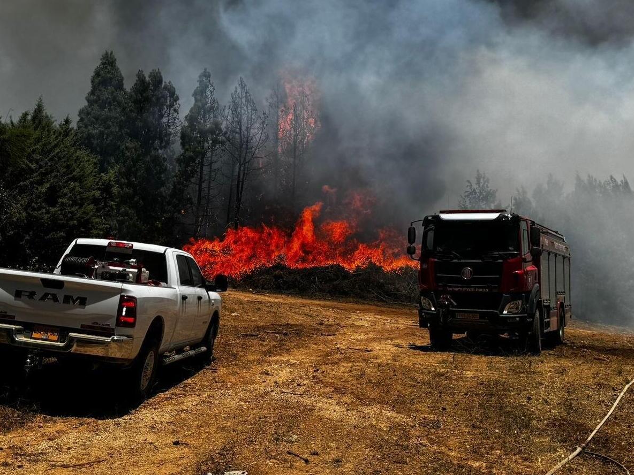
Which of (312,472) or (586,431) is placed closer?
(312,472)

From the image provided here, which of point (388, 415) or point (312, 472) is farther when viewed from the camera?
point (388, 415)

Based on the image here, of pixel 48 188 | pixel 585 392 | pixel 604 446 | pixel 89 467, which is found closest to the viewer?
pixel 89 467

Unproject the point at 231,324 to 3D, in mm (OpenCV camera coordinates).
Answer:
(-2574, 2603, 15938)

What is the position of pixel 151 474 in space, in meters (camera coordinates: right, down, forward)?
(-1.48, 2.11, 4.73)

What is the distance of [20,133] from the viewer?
59.0 ft

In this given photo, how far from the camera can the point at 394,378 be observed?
941cm

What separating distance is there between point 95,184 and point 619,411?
95.9 ft

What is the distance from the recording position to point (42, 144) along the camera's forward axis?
24.5 m

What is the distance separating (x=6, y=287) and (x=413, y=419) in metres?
5.27

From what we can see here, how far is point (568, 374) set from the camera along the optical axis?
33.1ft

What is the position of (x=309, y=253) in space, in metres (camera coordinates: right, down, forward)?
(-0.59, 1.19, 40.18)

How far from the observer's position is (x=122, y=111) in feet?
152

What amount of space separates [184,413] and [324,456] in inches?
88.1

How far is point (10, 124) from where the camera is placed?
21863mm

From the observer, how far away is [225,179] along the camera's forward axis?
189 feet

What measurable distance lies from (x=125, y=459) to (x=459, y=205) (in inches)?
2150

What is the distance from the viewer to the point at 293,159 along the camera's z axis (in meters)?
52.6

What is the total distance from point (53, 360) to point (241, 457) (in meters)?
5.16

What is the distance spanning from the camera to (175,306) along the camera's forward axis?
302 inches

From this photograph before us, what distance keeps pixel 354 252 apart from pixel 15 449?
35091mm

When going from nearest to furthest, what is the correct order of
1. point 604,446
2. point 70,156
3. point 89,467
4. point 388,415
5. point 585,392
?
point 89,467, point 604,446, point 388,415, point 585,392, point 70,156

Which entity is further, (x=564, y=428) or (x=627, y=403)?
(x=627, y=403)
